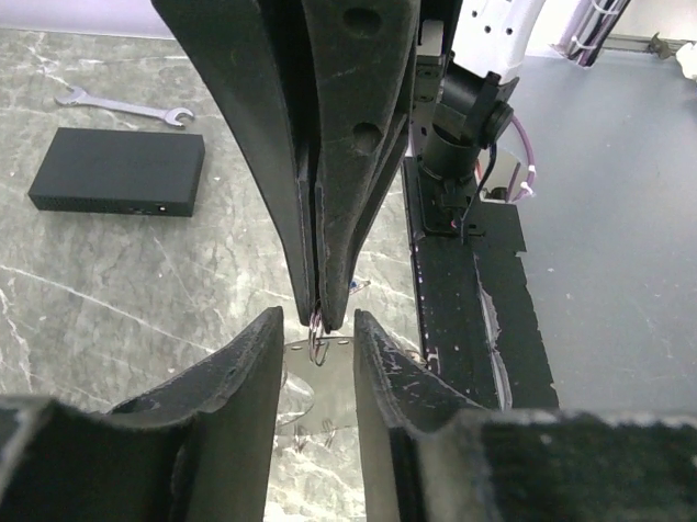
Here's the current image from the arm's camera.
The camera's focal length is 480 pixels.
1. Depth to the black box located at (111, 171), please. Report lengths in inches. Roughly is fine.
19
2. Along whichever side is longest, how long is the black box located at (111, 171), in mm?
163
